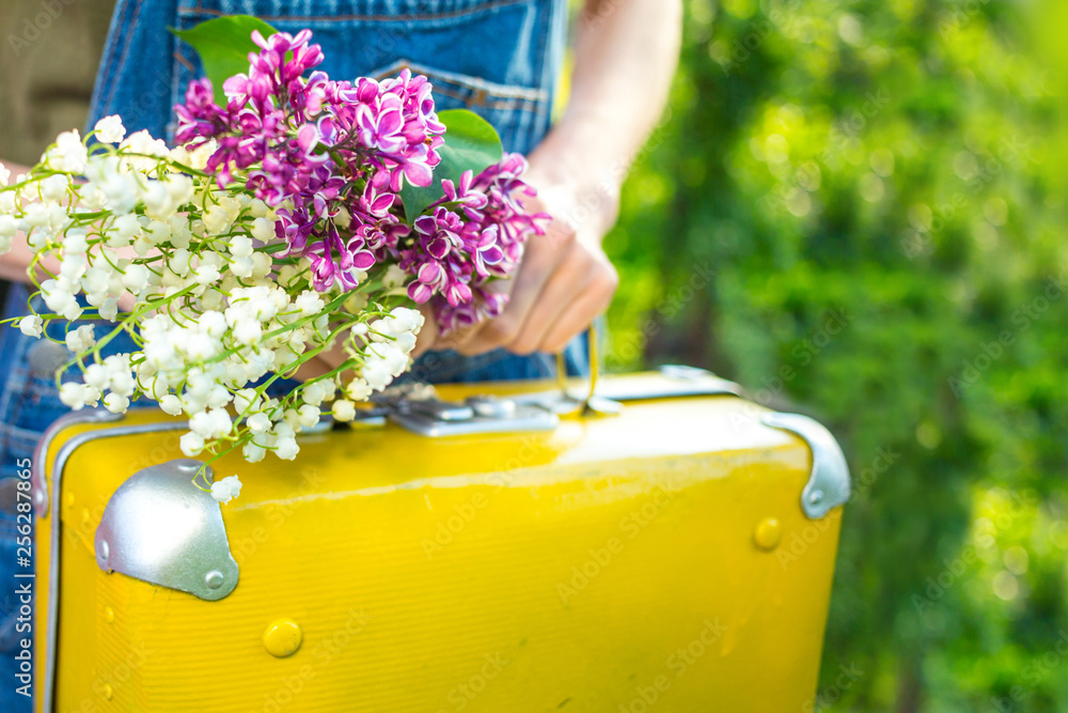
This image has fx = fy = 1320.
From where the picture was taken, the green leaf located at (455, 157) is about 0.56 m away.
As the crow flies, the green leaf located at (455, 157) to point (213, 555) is 0.19 m.
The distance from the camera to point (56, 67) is 0.64 m.
